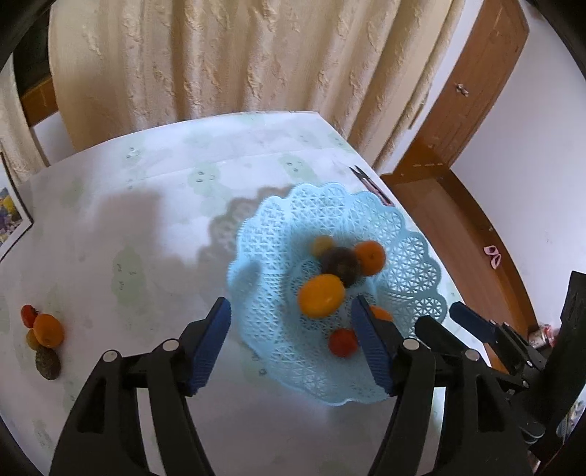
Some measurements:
[INFO] direct distance the spot at (274, 302)–the spot at (140, 289) (cm): 13.9
[INFO] the spot at (329, 365) ↔ the spot at (112, 146) distance (cm): 43.6
[INFO] camera depth of the spot at (133, 169) (cm): 26.5
[INFO] Distance (the spot at (355, 123), the spot at (133, 169)) (cm): 80.3
[INFO] range to the spot at (355, 123) (cm): 78.4
